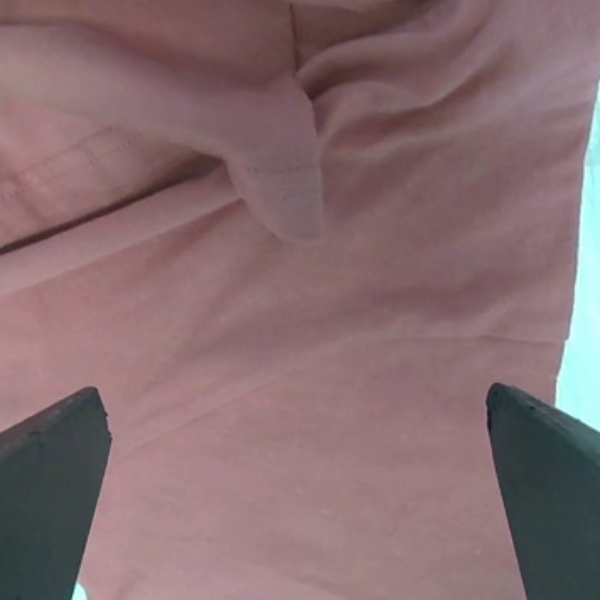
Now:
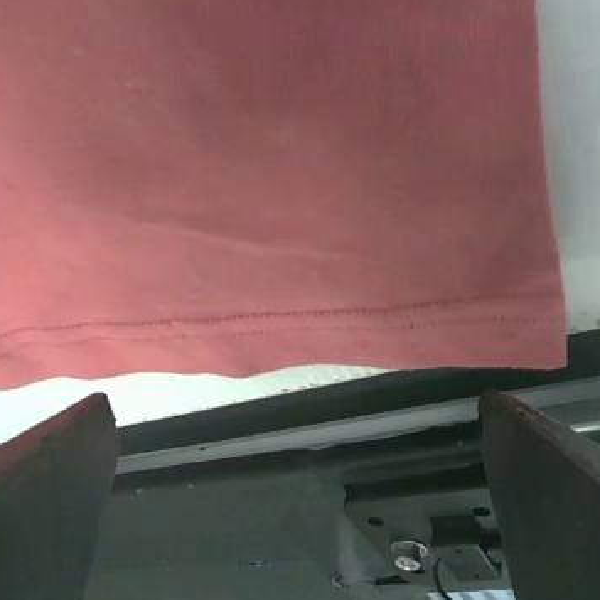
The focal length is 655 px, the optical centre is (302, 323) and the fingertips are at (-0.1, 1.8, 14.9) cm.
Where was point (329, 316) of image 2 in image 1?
out of view
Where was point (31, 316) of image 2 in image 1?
out of view
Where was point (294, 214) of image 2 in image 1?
[391, 594]
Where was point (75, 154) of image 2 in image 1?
[268, 536]
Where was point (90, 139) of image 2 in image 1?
[283, 531]
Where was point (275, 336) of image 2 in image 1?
out of view
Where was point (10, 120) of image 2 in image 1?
[235, 511]
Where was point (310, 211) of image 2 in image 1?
[402, 594]
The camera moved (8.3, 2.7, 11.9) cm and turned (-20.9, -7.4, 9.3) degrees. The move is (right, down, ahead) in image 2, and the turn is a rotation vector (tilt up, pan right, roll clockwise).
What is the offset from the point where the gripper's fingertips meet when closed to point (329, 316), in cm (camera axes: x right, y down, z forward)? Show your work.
In image 1: out of view, so can't triangulate
Depth by eye ~ 18.1 cm
Right of the camera = (x - centre x) * depth / focal length = (329 - 302) * 18.1 / 655 = 0.7 cm
Down from the camera = (y - centre y) * depth / focal length = (316 - 323) * 18.1 / 655 = -0.2 cm
From the fingertips = (right, down, depth) - fingertips = (0.7, -0.2, 18.1) - (-0.1, 1.8, 14.9) = (0.8, -2.0, 3.2) cm
Between the fingers? no
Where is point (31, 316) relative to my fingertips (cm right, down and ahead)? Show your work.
In image 1: out of view, so can't triangulate
Depth by eye ~ 20.9 cm
Right of the camera = (x - centre x) * depth / focal length = (31 - 302) * 20.9 / 655 = -8.6 cm
Down from the camera = (y - centre y) * depth / focal length = (316 - 323) * 20.9 / 655 = -0.2 cm
From the fingertips = (right, down, depth) - fingertips = (-8.6, -0.2, 20.9) - (-0.1, 1.8, 14.9) = (-8.5, -2.0, 6.0) cm
Between the fingers? no
